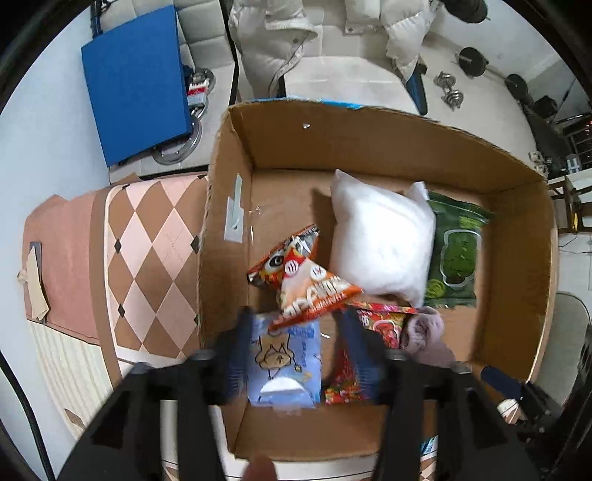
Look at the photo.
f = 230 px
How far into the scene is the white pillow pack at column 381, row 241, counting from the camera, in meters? 0.161
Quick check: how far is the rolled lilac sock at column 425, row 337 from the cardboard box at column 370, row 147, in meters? 0.178
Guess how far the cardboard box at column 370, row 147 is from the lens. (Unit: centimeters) 16.0
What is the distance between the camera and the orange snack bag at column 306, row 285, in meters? 0.154
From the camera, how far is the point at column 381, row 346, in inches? 3.2
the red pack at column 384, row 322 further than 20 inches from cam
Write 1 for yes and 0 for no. 0
